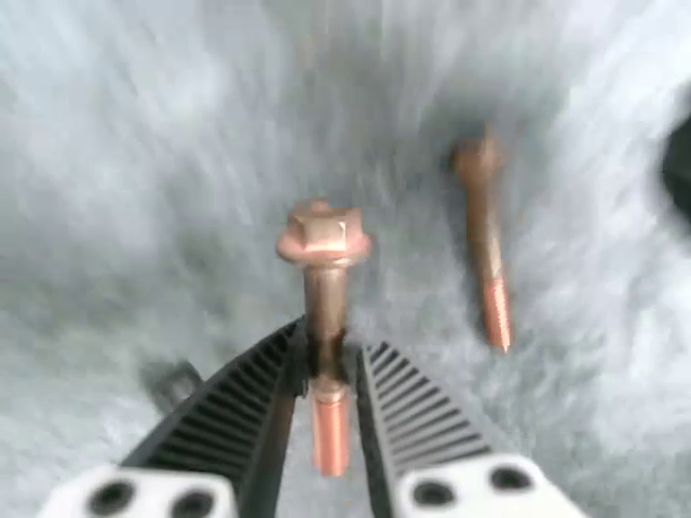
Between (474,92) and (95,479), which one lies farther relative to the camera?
(474,92)

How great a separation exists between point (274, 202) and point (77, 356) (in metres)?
0.092

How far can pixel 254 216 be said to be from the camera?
169mm

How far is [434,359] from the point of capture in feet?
0.585

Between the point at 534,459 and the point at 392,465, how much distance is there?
12.9 centimetres

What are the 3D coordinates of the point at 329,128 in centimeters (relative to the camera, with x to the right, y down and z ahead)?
(-0.5, -4.3, 16.4)

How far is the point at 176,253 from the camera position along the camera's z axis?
17.2cm

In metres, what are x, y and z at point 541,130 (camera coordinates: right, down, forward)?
(0.065, -0.043, 0.163)

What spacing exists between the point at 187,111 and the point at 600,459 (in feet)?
0.638

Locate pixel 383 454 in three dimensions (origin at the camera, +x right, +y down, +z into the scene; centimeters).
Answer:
(0.6, 3.3, 8.2)

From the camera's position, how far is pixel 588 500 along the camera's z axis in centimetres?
18.5

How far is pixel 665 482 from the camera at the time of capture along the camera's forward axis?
0.604 feet

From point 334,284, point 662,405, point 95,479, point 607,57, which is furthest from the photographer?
point 662,405

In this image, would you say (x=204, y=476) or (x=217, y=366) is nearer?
(x=204, y=476)

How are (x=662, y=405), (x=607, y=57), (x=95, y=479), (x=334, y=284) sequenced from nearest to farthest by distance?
(x=95, y=479)
(x=334, y=284)
(x=607, y=57)
(x=662, y=405)

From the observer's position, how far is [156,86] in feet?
0.530

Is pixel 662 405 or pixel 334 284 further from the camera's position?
pixel 662 405

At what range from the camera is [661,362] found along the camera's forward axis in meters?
0.178

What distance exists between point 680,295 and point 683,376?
0.102ft

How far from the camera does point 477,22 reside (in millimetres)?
157

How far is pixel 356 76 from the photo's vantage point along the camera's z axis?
0.160 metres

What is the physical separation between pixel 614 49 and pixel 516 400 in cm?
12.5

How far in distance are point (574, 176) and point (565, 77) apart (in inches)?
1.28
